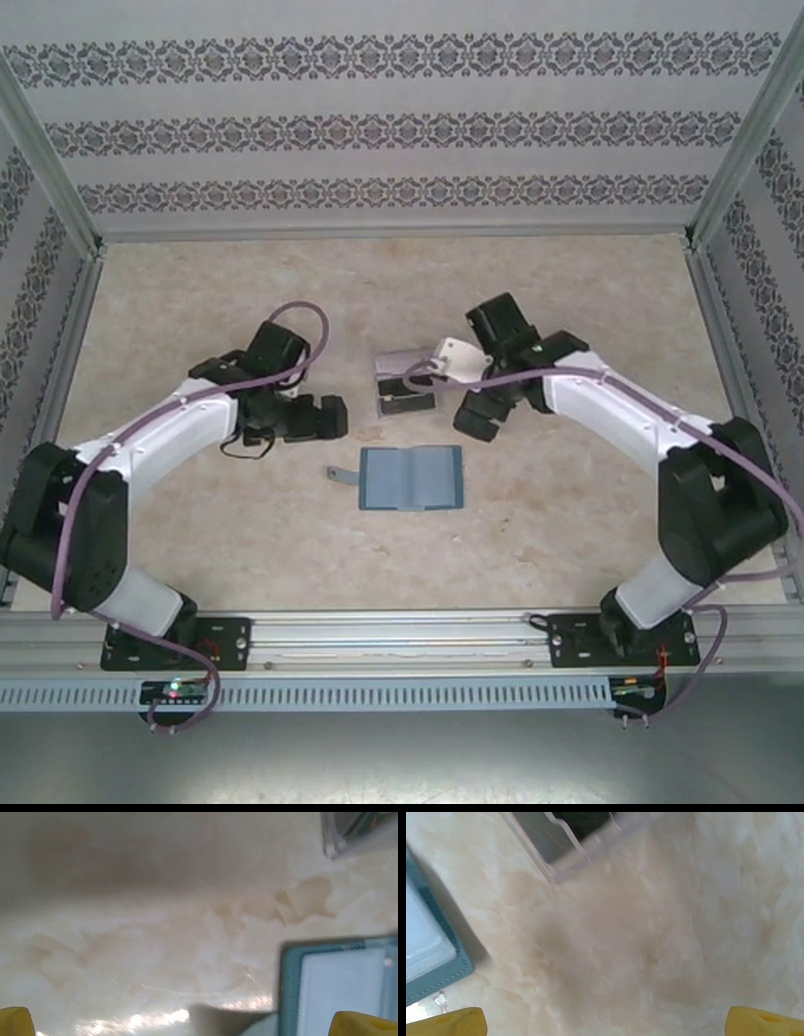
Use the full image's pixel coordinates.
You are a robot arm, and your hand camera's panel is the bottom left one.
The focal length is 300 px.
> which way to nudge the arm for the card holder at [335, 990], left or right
I'm going with right.
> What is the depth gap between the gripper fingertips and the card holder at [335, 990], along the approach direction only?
Around 2.9 in forward.
